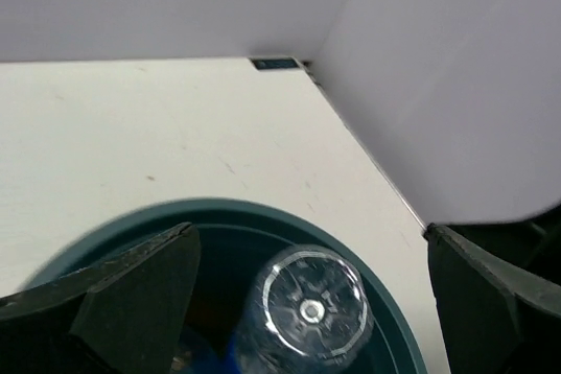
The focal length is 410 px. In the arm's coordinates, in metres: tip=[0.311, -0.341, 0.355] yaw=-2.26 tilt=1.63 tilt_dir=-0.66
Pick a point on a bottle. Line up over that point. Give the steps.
Bottle: at (305, 327)
Going straight down, the gripper lands at: (193, 372)
Gap right in the image ≈ 0.027 m
Gap up in the image ≈ -0.005 m (as if seen from straight overhead; perspective puts the point's pixel above the landing spot)
Image right, in the arm's axes = (cos(yaw), sin(yaw)) = (cos(-2.26), sin(-2.26)) = (-0.636, -0.772)
Image up, in the arm's axes = (-sin(yaw), cos(yaw)) = (0.772, -0.636)
Move = gap right · image right + gap up · image up = 0.027 · (-0.636, -0.772) + (-0.005) · (0.772, -0.636) = (-0.021, -0.018) m
Target = tip + move = (0.311, -0.341) + (-0.021, -0.018) = (0.290, -0.359) m
Distance to move = √((-0.021)² + (-0.018)²) = 0.028 m
Lined up before moving (within 0.02 m)? 0.028 ≥ 0.02, so no
